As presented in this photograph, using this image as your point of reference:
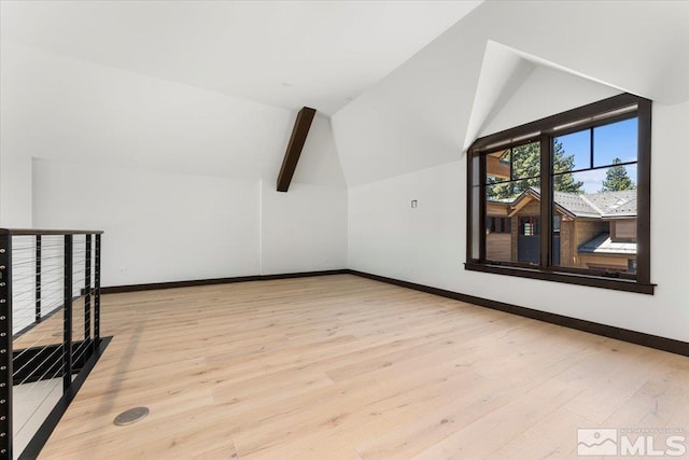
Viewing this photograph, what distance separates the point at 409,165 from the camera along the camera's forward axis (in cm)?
524

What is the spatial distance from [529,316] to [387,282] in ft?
8.88

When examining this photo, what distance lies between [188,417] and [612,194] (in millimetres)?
4152

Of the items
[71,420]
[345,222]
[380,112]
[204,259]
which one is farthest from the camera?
[345,222]

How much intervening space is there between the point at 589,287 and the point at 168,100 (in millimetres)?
5749

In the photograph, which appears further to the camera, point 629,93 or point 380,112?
point 380,112

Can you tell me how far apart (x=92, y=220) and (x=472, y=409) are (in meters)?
5.82

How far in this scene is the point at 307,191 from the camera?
6.74m

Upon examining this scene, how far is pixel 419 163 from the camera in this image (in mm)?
5047

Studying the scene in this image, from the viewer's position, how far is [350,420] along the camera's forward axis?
66.0 inches

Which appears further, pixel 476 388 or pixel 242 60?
pixel 242 60

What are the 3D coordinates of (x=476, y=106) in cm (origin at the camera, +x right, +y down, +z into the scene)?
(162, -152, 367)

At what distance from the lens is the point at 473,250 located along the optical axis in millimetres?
4312

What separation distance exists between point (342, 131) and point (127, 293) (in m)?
4.63

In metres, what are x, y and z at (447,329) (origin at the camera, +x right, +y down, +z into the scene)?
(1.10, 1.06, 3.19)

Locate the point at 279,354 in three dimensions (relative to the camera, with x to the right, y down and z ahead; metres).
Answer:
(-0.55, 1.06, 2.54)

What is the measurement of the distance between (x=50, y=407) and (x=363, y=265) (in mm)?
5213

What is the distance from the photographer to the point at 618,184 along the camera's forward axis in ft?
9.95

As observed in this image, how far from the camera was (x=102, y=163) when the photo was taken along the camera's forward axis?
4.84m

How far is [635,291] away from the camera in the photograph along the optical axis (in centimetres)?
274

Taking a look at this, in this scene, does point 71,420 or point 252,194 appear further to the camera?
point 252,194

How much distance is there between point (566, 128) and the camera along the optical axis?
3.37 meters

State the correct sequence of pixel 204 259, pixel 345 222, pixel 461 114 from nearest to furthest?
pixel 461 114, pixel 204 259, pixel 345 222
